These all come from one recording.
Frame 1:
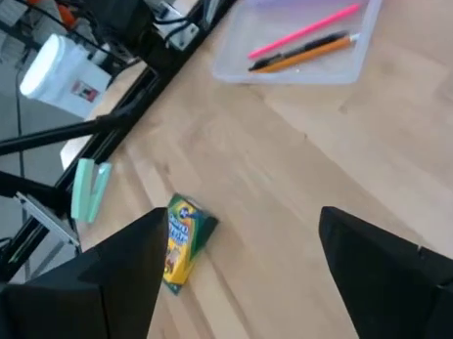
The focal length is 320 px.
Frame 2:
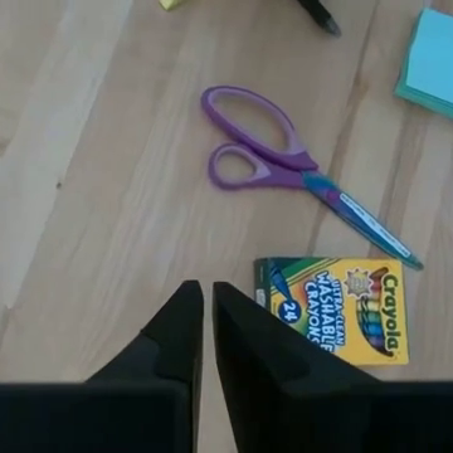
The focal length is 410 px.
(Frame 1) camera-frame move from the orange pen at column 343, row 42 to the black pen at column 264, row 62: 8.5 cm left, 0.3 cm down and 6.6 cm forward
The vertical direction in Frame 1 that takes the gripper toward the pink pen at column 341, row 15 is up.
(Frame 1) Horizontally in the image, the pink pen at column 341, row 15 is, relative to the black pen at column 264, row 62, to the right.
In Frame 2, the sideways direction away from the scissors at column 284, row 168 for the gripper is left.
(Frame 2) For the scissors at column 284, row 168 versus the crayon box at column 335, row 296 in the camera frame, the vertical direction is up.
